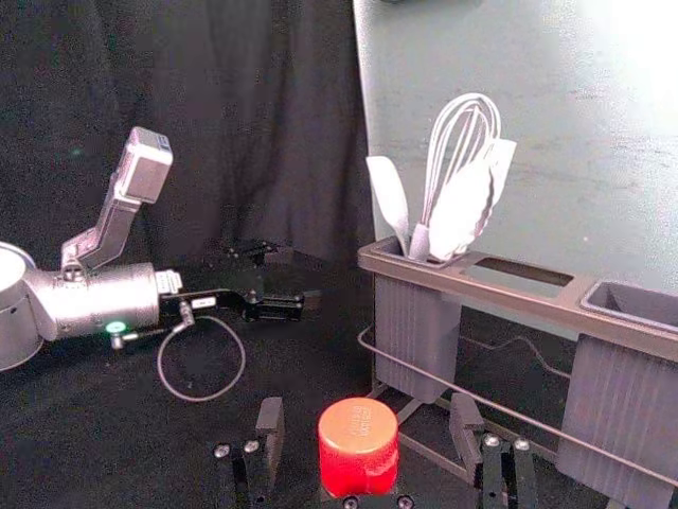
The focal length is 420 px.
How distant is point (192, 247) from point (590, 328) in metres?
0.77

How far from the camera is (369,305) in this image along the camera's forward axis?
58.8cm

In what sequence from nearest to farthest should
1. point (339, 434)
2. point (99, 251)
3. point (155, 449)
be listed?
1. point (339, 434)
2. point (99, 251)
3. point (155, 449)

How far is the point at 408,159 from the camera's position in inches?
37.43

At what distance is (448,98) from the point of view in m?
0.84

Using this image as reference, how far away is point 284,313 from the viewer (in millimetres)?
405

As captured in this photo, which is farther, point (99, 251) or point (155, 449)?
point (155, 449)

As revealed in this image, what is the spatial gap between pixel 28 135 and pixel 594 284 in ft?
2.55

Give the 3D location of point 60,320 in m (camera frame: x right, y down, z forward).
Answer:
(-0.219, 0.052, 0.326)

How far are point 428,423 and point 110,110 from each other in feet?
2.26

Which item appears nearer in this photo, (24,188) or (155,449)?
(155,449)

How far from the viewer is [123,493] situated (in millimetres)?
326

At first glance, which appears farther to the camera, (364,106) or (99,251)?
(364,106)

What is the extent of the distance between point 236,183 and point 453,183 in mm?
682

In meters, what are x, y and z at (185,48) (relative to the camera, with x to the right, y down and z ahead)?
(-0.274, -0.373, 0.745)

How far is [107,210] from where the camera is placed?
30.5 cm

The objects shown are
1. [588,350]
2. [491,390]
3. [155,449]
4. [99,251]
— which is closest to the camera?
[588,350]

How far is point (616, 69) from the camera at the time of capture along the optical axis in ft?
2.10

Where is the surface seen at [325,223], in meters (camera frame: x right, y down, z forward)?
(-0.030, -0.077, 1.006)

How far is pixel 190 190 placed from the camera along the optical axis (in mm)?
822

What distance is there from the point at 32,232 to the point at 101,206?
11.2 cm

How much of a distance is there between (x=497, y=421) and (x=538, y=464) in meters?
0.05

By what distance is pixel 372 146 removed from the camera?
1.01 metres
